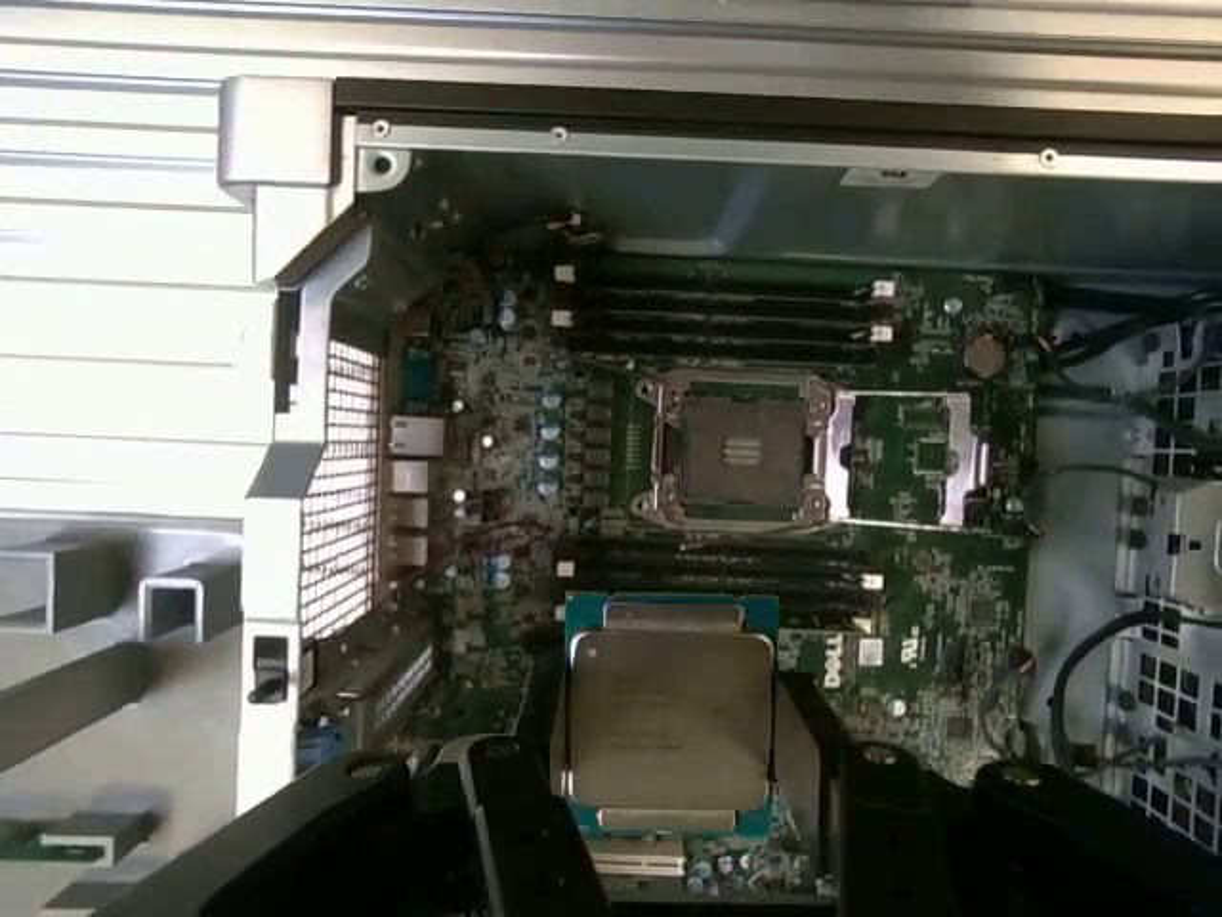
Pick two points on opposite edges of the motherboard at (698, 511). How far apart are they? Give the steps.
Actual size ≈ 30.1 cm
Edges: (396, 493), (1036, 532)
Size in the image = √((1036 − 396)² + (532 − 493)²) = 641 px
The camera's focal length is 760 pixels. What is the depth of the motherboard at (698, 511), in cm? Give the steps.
Depth = focal length × actual size / size in the image = 760 × 30.1 / 641 = 35.7 cm
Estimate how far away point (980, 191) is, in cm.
24.7
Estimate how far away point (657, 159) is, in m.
0.21
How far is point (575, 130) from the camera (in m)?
0.21
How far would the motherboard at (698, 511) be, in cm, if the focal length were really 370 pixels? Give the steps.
Depth = focal length × actual size / size in the image = 370 × 30.1 / 641 = 17.4 cm
